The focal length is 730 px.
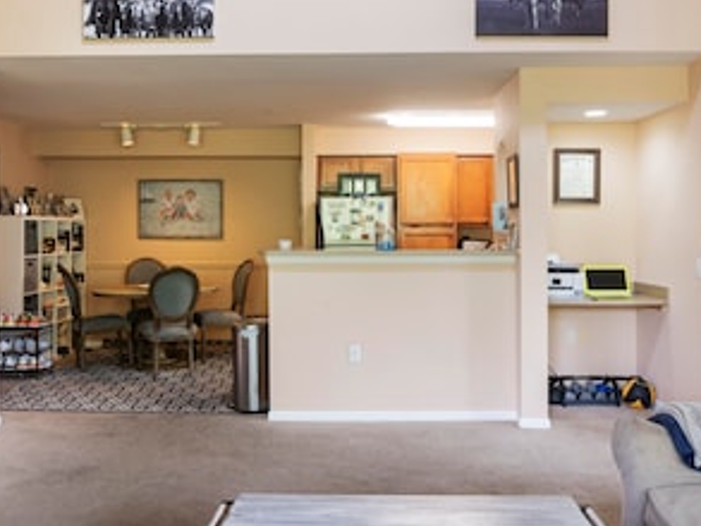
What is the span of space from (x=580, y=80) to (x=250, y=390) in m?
2.98

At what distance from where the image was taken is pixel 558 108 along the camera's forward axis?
4.88 m

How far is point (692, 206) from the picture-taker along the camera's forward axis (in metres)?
4.53

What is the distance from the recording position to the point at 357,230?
7.21m

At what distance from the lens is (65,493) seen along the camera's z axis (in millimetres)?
3478

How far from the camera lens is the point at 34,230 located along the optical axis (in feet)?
22.6

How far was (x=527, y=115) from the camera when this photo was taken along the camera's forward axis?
180 inches

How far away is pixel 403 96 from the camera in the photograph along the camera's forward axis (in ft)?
18.3

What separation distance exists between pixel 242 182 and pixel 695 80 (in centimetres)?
521

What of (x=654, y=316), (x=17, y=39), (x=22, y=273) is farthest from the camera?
(x=22, y=273)

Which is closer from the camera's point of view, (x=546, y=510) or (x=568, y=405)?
(x=546, y=510)

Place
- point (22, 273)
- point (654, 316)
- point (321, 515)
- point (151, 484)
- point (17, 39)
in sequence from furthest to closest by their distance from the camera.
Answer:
point (22, 273), point (654, 316), point (17, 39), point (151, 484), point (321, 515)

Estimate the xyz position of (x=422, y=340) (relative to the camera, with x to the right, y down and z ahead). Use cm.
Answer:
(48, 52, 484)

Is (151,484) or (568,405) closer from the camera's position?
(151,484)

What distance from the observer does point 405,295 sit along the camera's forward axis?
4.85 metres

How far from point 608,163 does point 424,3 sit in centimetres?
232

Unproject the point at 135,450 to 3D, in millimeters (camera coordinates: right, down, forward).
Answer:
(-1225, 1069, 4164)

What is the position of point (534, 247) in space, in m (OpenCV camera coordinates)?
(1.17, -0.10, 4.62)

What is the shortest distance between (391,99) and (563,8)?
182cm

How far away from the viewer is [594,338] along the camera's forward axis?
5460 millimetres

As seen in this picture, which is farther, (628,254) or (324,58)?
(628,254)

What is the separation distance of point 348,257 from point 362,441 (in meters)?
1.20

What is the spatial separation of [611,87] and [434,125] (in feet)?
8.53
